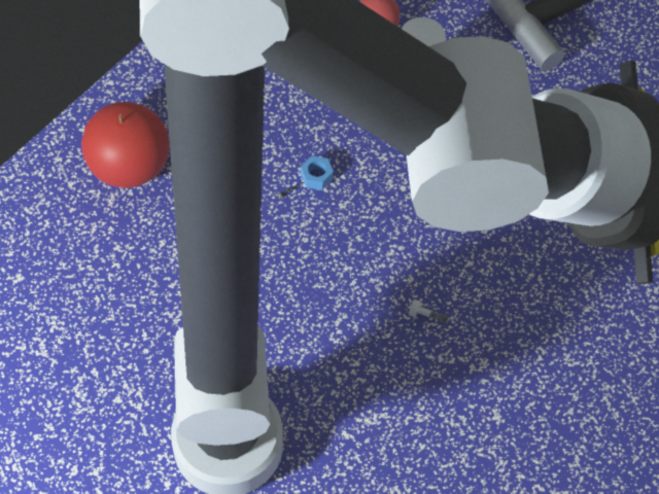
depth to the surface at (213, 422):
3.5 feet
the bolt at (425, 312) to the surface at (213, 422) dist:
0.9 feet
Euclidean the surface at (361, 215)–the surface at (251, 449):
0.8 feet
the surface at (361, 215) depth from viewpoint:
4.3 feet
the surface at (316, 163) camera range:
4.4 feet
